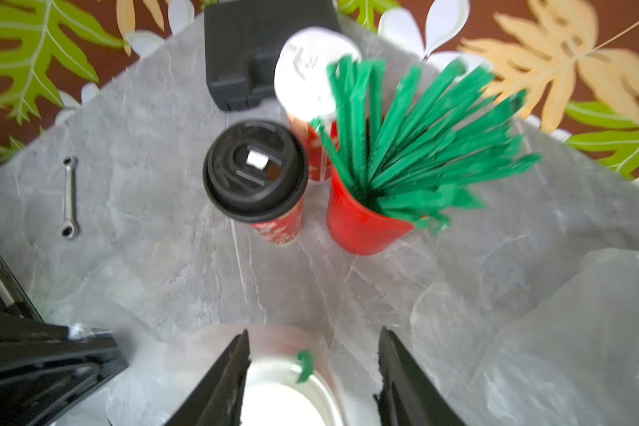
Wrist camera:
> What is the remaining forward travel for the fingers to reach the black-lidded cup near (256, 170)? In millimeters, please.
About 121 mm.
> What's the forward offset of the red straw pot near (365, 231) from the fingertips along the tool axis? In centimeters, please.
That'd be 15.0 cm.
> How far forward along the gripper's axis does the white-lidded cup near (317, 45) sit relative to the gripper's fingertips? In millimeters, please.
211 mm along the approach axis.
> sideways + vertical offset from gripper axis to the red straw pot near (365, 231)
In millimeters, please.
The alignment correction needed for the red straw pot near (365, 231) in the gripper's own frame is 57 mm to the right and 40 mm down.
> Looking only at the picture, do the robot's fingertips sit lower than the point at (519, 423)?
No.
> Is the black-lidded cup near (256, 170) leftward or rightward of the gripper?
Left, that's it.
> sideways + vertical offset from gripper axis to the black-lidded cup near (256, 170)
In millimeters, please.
Go 43 mm to the left and 30 mm up.
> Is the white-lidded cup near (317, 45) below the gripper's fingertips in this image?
No.
